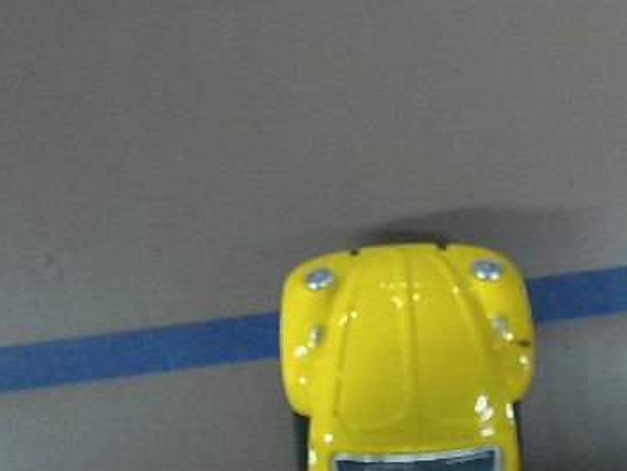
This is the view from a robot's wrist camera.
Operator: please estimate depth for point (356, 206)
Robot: Maybe 18 cm.
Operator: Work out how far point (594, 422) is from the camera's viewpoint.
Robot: Roughly 18 cm.
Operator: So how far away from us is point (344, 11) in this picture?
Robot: The depth is 18 cm.
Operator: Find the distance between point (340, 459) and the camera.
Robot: 14 cm, roughly.
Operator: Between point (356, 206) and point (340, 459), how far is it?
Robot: About 6 cm.
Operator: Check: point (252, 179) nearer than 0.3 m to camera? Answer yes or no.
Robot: Yes
